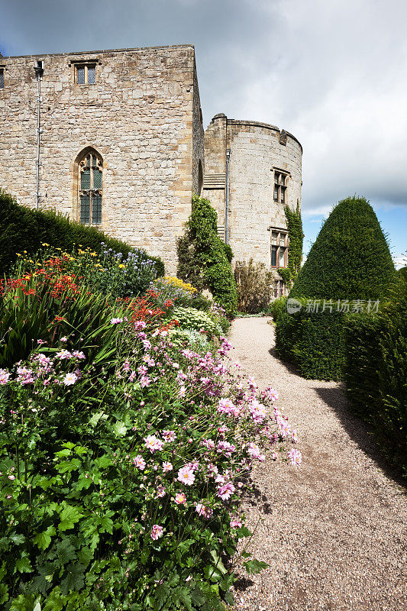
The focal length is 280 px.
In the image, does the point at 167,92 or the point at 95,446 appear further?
the point at 167,92

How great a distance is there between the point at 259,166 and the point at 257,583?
56.1 ft

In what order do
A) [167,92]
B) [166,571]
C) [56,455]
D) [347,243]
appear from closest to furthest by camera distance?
[166,571], [56,455], [347,243], [167,92]

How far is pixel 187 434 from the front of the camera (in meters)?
2.01

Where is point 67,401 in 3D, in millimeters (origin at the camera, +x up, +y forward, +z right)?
(-663, 1968, -941)

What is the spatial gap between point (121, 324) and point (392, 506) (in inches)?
110

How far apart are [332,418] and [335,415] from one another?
143mm

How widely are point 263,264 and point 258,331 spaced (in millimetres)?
6847

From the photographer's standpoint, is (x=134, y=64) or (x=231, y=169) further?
(x=231, y=169)

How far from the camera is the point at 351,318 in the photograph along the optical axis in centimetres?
380

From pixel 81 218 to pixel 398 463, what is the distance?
11.4 metres

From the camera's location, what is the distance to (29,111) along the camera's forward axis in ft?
34.4

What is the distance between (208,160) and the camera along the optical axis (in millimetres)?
15398

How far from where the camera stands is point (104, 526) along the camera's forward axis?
1.28 m

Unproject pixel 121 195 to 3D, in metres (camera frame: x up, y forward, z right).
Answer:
(3.98, 10.24, -2.97)

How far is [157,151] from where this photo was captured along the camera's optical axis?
9953 millimetres

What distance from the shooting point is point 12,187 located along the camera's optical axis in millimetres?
10750

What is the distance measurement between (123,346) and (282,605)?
2.13m

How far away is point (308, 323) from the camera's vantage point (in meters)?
5.13

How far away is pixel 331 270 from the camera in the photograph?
5.09 metres

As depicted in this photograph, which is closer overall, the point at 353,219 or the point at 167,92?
the point at 353,219

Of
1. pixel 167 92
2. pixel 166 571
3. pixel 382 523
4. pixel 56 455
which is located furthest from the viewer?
pixel 167 92

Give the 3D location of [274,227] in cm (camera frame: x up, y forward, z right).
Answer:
(446, 1636, 409)
